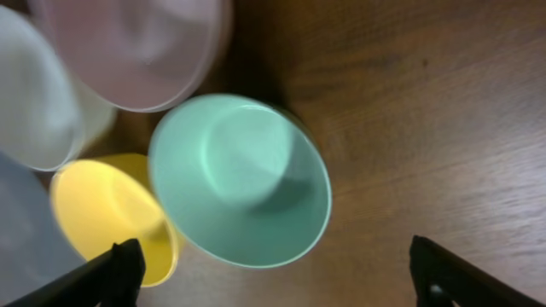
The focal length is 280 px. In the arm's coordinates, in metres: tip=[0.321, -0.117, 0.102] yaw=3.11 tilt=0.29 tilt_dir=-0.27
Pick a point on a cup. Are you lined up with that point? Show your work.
Cup: pixel (240, 174)
Where the gripper would land: (315, 148)
Offset right in the picture ≈ -0.058 m
Offset up in the picture ≈ -0.029 m
Picture right, in the arm's axes = (cos(yaw), sin(yaw)) = (cos(3.11), sin(3.11)) = (-1.000, 0.032)
Picture up, in the arm's axes = (-sin(yaw), cos(yaw)) = (-0.032, -1.000)
Move = offset right × picture right + offset up × picture up = -0.058 × (-1.000, 0.032) + (-0.029) × (-0.032, -1.000) = (0.059, 0.027) m
Target = tip + move = (0.321, -0.117) + (0.059, 0.027) = (0.380, -0.090) m
Distance to move = √(0.059² + 0.027²) = 0.065 m
Lined up (within 0.02 m)? 0.065 ≥ 0.02, so no
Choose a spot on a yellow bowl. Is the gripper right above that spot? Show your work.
Yellow bowl: pixel (107, 209)
Where the gripper would land: (315, 148)
Offset right in the picture ≈ -0.197 m
Offset up in the picture ≈ -0.082 m
Picture right, in the arm's axes = (cos(yaw), sin(yaw)) = (cos(3.11), sin(3.11)) = (-1.000, 0.032)
Picture up, in the arm's axes = (-sin(yaw), cos(yaw)) = (-0.032, -1.000)
Move = offset right × picture right + offset up × picture up = -0.197 × (-1.000, 0.032) + (-0.082) × (-0.032, -1.000) = (0.200, 0.076) m
Target = tip + move = (0.321, -0.117) + (0.200, 0.076) = (0.521, -0.041) m
Distance to move = √(0.200² + 0.076²) = 0.214 m
Lined up (within 0.02 m)? 0.214 ≥ 0.02, so no
